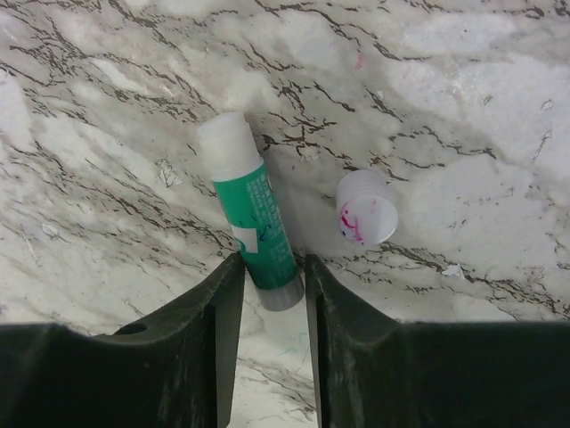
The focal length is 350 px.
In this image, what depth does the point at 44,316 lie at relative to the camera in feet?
0.62

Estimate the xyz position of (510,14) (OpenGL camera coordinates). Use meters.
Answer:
(0.065, 0.058, -0.100)

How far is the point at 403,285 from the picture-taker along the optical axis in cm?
15.3

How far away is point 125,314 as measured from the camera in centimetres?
18.1

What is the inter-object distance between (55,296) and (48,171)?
0.07 meters

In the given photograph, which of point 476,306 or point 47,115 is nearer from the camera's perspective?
point 47,115

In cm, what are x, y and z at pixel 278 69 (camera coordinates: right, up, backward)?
(-0.3, 4.8, -11.4)

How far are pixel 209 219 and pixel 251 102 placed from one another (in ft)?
0.17

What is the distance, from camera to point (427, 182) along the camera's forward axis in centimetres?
12.8

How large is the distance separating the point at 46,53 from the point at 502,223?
176 mm

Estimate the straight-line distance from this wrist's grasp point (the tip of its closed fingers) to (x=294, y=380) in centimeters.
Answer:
8.6

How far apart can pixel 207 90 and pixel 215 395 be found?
9.5 cm

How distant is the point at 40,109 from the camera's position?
129 mm

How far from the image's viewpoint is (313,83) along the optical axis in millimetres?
115

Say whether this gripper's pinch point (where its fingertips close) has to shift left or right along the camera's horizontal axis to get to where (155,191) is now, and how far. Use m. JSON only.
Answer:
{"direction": "left", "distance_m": 0.048}

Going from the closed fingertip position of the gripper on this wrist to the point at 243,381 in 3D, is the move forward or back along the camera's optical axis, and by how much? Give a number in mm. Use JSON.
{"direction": "forward", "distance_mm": 51}

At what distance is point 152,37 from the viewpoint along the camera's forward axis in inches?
4.43

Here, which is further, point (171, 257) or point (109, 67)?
point (171, 257)

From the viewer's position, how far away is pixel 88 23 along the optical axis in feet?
0.37

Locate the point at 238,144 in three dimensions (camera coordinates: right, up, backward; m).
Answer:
(-0.016, 0.023, -0.112)

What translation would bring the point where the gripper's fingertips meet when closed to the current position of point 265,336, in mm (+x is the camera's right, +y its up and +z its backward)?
(-5, -42, -30)

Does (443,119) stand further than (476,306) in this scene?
No

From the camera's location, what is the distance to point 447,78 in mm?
110

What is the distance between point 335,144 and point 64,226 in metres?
0.13

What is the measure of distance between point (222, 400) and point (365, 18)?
0.393 ft
